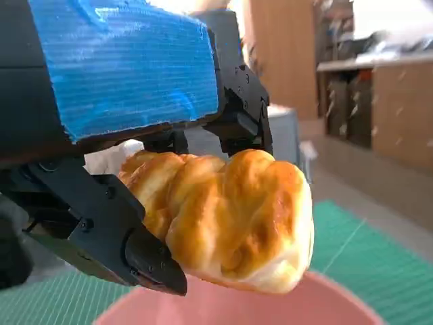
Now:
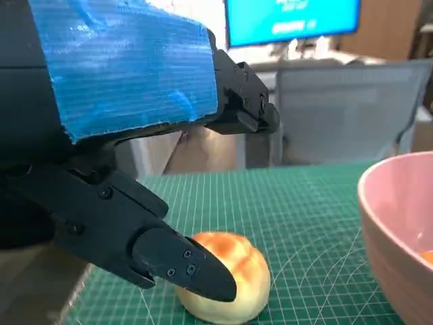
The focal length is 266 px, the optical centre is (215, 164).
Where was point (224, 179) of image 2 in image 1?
[66, 284]
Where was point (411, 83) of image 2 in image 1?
[287, 131]
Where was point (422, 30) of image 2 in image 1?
[318, 68]
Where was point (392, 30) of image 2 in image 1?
[297, 72]
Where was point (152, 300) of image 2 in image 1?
out of view
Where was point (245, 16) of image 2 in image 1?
hidden
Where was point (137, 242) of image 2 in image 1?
on the gripper
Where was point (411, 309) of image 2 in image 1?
out of view
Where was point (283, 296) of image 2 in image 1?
out of view
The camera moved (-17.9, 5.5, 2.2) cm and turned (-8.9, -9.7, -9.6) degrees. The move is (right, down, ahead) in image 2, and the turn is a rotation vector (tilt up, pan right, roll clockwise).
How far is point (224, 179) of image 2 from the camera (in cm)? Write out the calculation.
Match in image 1: (66, 284)
Lens distortion: small
Corrected for the turn = (66, 284) rotated by (8.9, 9.7, 9.6) degrees = (114, 211)
Disparity in x = 114 - 224 = -110 px
Pixels from centre = 114 - 215 = -101 px
Depth = (focal length * move right - pixels from centre * move ahead) / disparity = (266 * (-17.9) - (-101) * 2.2) / (-110) = (-4761.4 - (-222.2)) / (-110) = -4539.2 / (-110) = 41.3 cm
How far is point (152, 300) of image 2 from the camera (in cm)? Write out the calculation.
Match in image 1: out of view, so can't triangulate
Depth: about 21.9 cm
